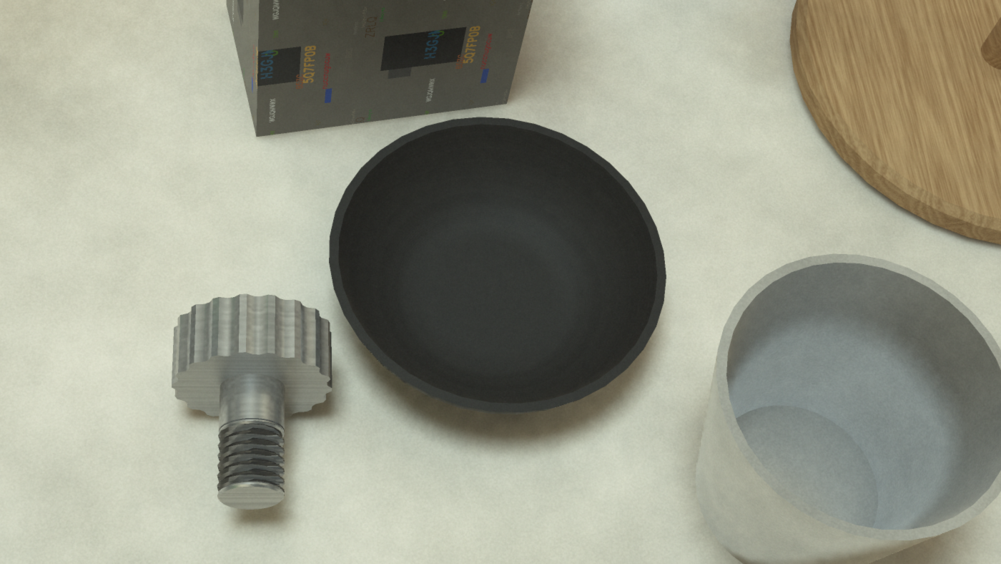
Depth estimate for the spot at (669, 517), please.
a) 23 cm
b) 11 cm
c) 50 cm
d) 5 cm
-> c
In this picture, how far from the camera is the bowl at (497, 265)?
a) 100 cm
b) 351 cm
c) 187 cm
d) 53 cm
-> d
Which is closer to where the photo was taken from, the spot at (347, 459) or the spot at (788, 174)?
a) the spot at (347, 459)
b) the spot at (788, 174)
-> a
Q: distance between the spot at (389, 264) and the cup at (848, 415)?
a) 8 cm
b) 11 cm
c) 5 cm
d) 16 cm
-> d
